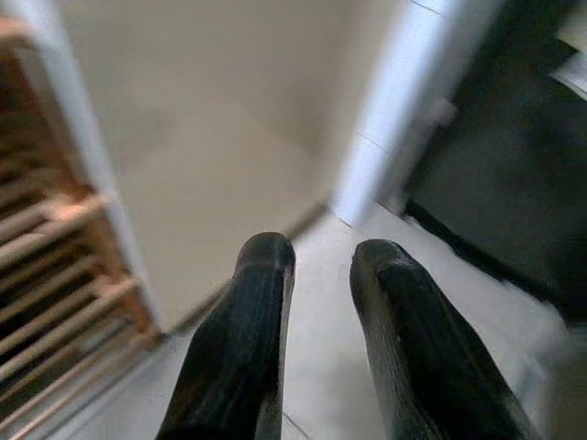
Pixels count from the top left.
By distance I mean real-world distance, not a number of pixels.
[request] Next, the distance between the point at x=404, y=236 and the point at x=81, y=16. Reply in plain English.
[reply] A string stretched from the point at x=404, y=236 to the point at x=81, y=16 would measure 38.5 inches.
[request] Next, the distance between the point at x=542, y=295 and the point at x=406, y=231. Reply in plain English.
[reply] A string stretched from the point at x=542, y=295 to the point at x=406, y=231 would measure 15.0 inches.
[request] Next, the distance between the point at x=366, y=148 and the point at x=391, y=233. Reply in plain English.
[reply] A string stretched from the point at x=366, y=148 to the point at x=391, y=233 would measure 12.1 inches.
[request] How far is the point at x=542, y=295 from me, looking through this camera? Reply in plain English.
[reply] The photo places the point at x=542, y=295 at a depth of 38.4 inches.
[request] how much deeper in the frame is the point at x=406, y=231 than the point at x=400, y=65
Reply in plain English.
[reply] Relative to the point at x=400, y=65, the point at x=406, y=231 is further back by 13.8 inches.
[request] Report the depth value at the point at x=366, y=148. Reply in plain English.
[reply] The distance from the camera to the point at x=366, y=148 comes out to 35.3 inches.
[request] Which is further off, the point at x=81, y=16 or the point at x=391, y=233? Reply in plain English.
[reply] Of the point at x=81, y=16 and the point at x=391, y=233, the camera is farther from the point at x=391, y=233.
[request] Guess how far the point at x=404, y=236 is from the lens. Reply in plain English.
[reply] The distance from the camera to the point at x=404, y=236 is 43.1 inches.
